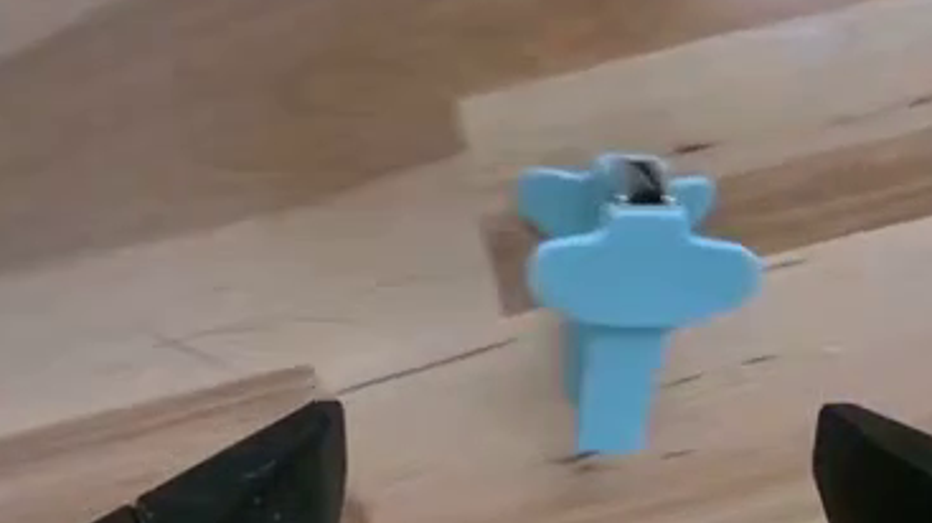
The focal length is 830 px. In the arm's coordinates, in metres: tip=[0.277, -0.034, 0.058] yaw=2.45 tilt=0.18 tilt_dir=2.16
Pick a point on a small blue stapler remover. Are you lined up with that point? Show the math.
Small blue stapler remover: at (623, 293)
Where the gripper would land: (504, 288)
Error right in the image ≈ 0.015 m
Error up in the image ≈ 0.009 m
Image right, in the arm's axes = (cos(yaw), sin(yaw)) = (cos(2.45), sin(2.45)) = (-0.770, 0.638)
Image up, in the arm's axes = (-sin(yaw), cos(yaw)) = (-0.638, -0.770)
Move = error right × image right + error up × image up = 0.015 × (-0.770, 0.638) + 0.009 × (-0.638, -0.770) = (-0.017, 0.003) m
Target = tip + move = (0.277, -0.034) + (-0.017, 0.003) = (0.260, -0.031) m
Length of the move = √((-0.017)² + 0.003²) = 0.017 m
Lined up (within 0.02 m)? 0.017 < 0.02, so yes
